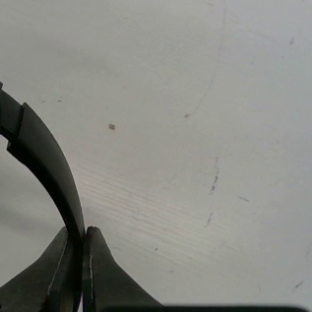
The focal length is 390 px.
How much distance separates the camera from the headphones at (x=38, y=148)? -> 10.7 cm
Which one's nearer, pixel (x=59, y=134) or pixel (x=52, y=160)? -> Pixel (x=52, y=160)
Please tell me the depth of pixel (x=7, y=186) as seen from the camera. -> 34.5 cm
